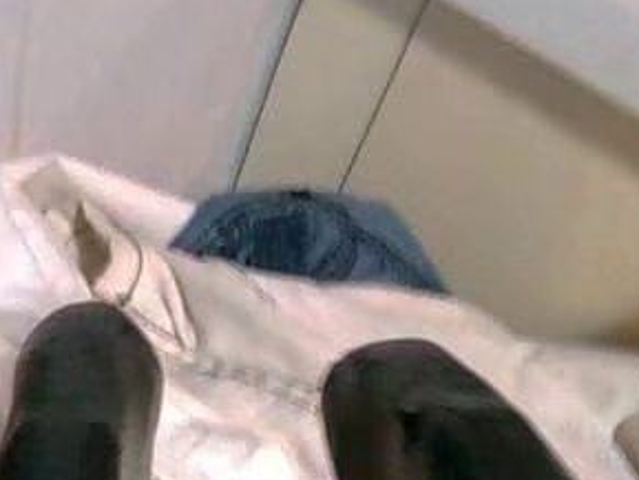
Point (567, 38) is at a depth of 34.9 cm.
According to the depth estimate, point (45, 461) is 6.6 cm from the camera.
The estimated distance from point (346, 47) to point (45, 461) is 35.9 cm.
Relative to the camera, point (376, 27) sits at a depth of 39.7 cm.
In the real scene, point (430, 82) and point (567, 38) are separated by 6.3 cm, point to point.
